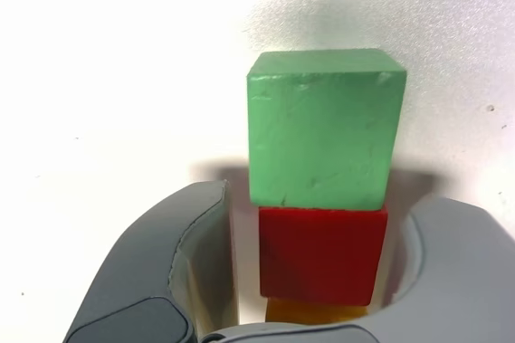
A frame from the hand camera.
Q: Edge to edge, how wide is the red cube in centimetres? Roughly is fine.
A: 4 cm.
